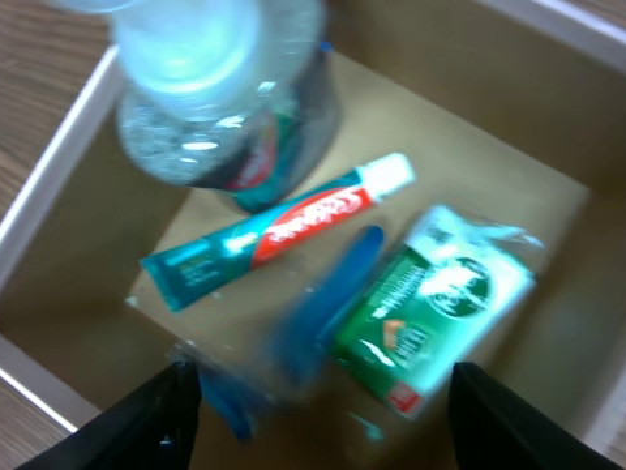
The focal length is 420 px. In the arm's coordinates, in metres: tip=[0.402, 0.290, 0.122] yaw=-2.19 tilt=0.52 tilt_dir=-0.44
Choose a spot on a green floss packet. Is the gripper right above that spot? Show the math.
Green floss packet: pixel (453, 282)
Going straight down, the gripper lands at: (339, 328)
Gap right in the picture ≈ 0.050 m
Gap up in the picture ≈ 0.022 m
Picture right, in the arm's axes = (cos(yaw), sin(yaw)) = (cos(-2.19), sin(-2.19)) = (-0.580, -0.814)
Picture up, in the arm's axes = (-sin(yaw), cos(yaw)) = (0.814, -0.580)
Move = gap right × picture right + gap up × picture up = 0.050 × (-0.580, -0.814) + 0.022 × (0.814, -0.580) = (-0.011, -0.053) m
Target = tip + move = (0.402, 0.290) + (-0.011, -0.053) = (0.391, 0.237) m
Distance to move = √((-0.011)² + (-0.053)²) = 0.054 m
Lined up (within 0.02 m)? 0.054 ≥ 0.02, so no
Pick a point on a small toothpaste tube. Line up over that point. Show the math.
Small toothpaste tube: pixel (197, 266)
Going straight down, the gripper lands at: (339, 328)
Gap right in the picture ≈ -0.073 m
Gap up in the picture ≈ 0.028 m
Picture right, in the arm's axes = (cos(yaw), sin(yaw)) = (cos(-2.19), sin(-2.19)) = (-0.580, -0.814)
Picture up, in the arm's axes = (-sin(yaw), cos(yaw)) = (0.814, -0.580)
Move = gap right × picture right + gap up × picture up = -0.073 × (-0.580, -0.814) + 0.028 × (0.814, -0.580) = (0.065, 0.043) m
Target = tip + move = (0.402, 0.290) + (0.065, 0.043) = (0.467, 0.333) m
Distance to move = √(0.065² + 0.043²) = 0.078 m
Lined up already (within 0.02 m)? 0.078 ≥ 0.02, so no
